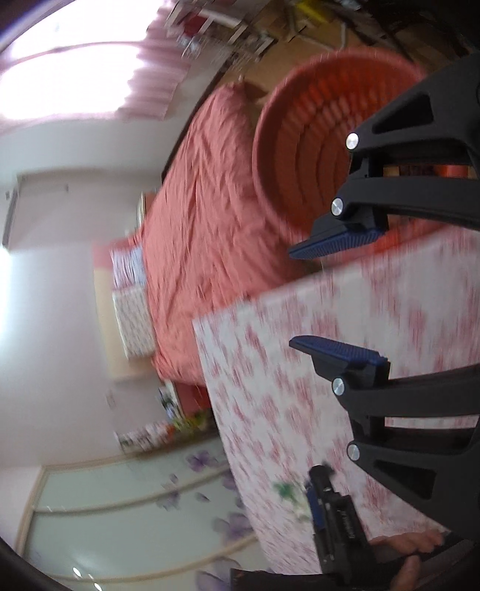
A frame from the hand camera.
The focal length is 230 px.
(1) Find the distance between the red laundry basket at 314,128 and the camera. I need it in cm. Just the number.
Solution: 28.4
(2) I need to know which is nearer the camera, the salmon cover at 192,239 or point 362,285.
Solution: point 362,285
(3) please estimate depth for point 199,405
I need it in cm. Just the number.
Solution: 206.6
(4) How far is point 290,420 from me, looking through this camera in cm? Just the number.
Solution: 28.2
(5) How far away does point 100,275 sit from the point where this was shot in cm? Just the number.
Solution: 211.5
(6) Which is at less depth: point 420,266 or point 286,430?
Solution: point 420,266
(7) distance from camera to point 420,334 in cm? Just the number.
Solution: 14.1
